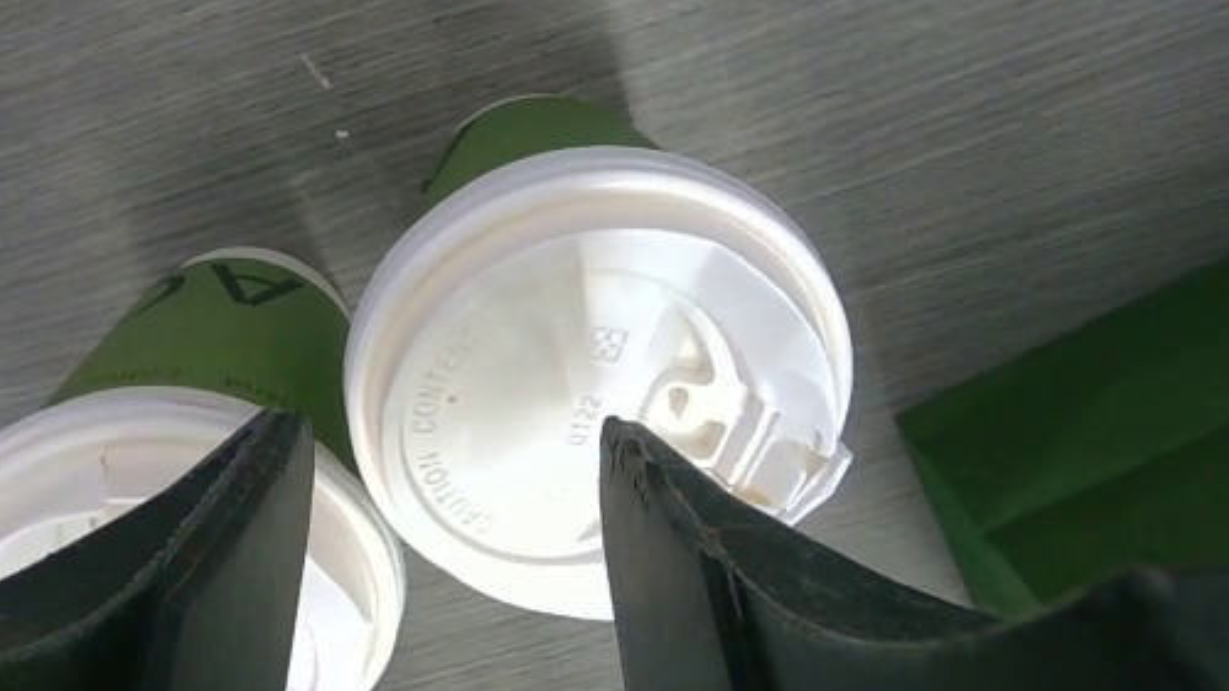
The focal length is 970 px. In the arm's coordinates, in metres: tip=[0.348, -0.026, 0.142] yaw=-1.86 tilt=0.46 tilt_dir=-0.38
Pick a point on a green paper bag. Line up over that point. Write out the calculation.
Green paper bag: pixel (1097, 456)
Going straight down, the gripper lands at: (449, 393)
Error right in the picture ≈ 0.177 m
Error up in the picture ≈ -0.061 m
Picture right, in the arm's axes = (cos(yaw), sin(yaw)) = (cos(-1.86), sin(-1.86)) = (-0.285, -0.958)
Picture up, in the arm's axes = (-sin(yaw), cos(yaw)) = (0.958, -0.285)
Move = error right × picture right + error up × picture up = 0.177 × (-0.285, -0.958) + (-0.061) × (0.958, -0.285) = (-0.109, -0.152) m
New position = tip + move = (0.348, -0.026) + (-0.109, -0.152) = (0.239, -0.178) m
Length of the move = √((-0.109)² + (-0.152)²) = 0.187 m
Lined up before moving (within 0.02 m)? 0.187 ≥ 0.02, so no
